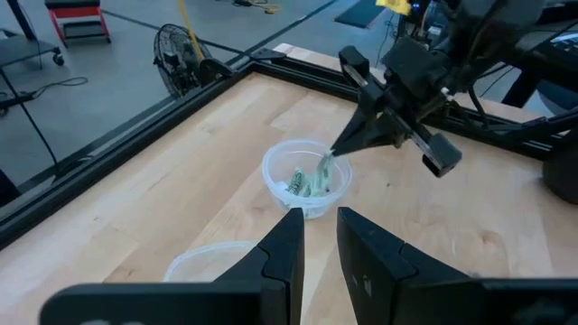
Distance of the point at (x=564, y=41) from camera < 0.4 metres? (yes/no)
No
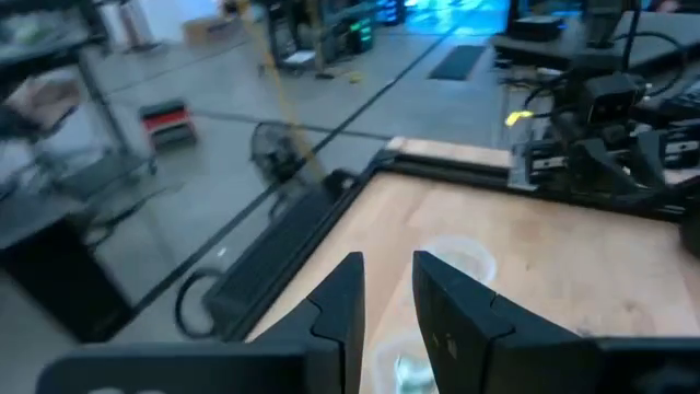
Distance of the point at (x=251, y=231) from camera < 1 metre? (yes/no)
No
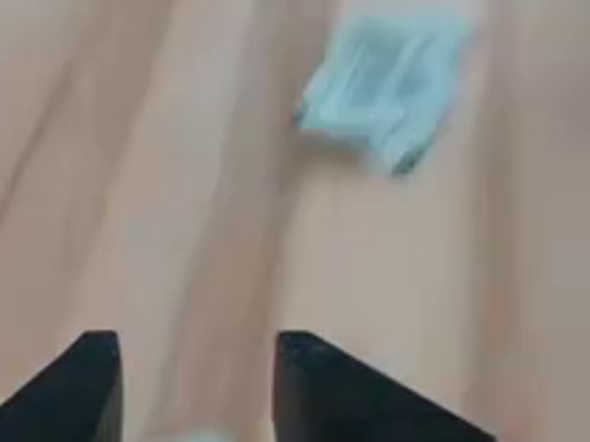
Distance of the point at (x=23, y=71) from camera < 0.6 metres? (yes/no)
Yes
